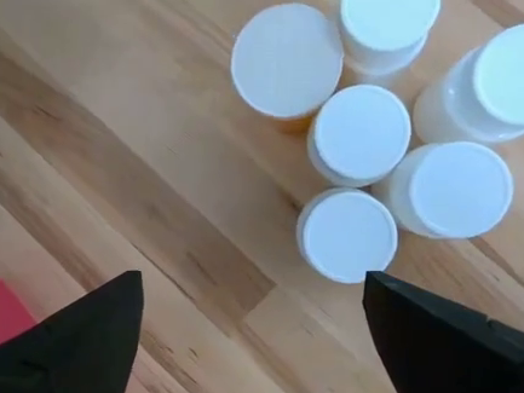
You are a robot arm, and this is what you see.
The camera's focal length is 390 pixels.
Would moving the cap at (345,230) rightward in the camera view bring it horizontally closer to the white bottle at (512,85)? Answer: yes
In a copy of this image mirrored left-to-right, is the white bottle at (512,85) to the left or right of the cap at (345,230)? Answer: left
